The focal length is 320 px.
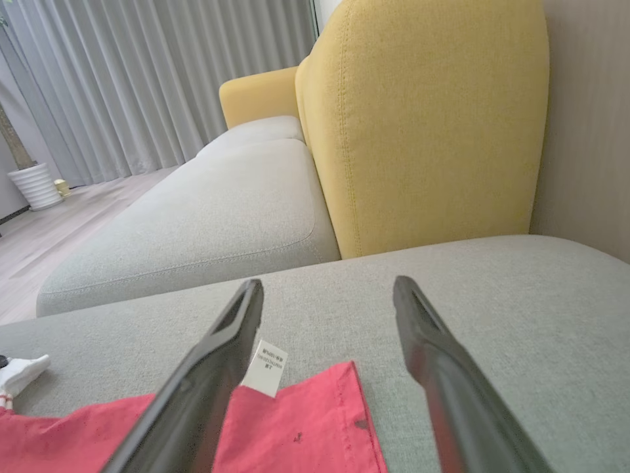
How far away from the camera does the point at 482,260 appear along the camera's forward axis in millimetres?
342

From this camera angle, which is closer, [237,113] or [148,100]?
[237,113]

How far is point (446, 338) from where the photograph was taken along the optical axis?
0.079 metres

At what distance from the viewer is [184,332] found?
301 mm

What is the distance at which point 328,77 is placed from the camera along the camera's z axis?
43.8 centimetres

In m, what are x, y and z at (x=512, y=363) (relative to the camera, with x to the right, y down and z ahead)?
(0.134, 0.086, 0.207)

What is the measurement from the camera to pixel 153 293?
0.544 metres

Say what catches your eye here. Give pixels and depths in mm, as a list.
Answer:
- care tag (266, 368): 213 mm

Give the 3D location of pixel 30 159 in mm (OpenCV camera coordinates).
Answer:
(-2555, -687, 2953)

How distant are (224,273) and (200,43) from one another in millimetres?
3409

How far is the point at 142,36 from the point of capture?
3154mm

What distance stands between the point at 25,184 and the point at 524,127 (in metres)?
3.746

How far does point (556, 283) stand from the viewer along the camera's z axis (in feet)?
0.925

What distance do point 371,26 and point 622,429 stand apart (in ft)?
1.423

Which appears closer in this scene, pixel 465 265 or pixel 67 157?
pixel 465 265

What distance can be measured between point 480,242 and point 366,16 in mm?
302

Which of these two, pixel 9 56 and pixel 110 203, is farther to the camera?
pixel 9 56

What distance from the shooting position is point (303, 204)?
0.685m
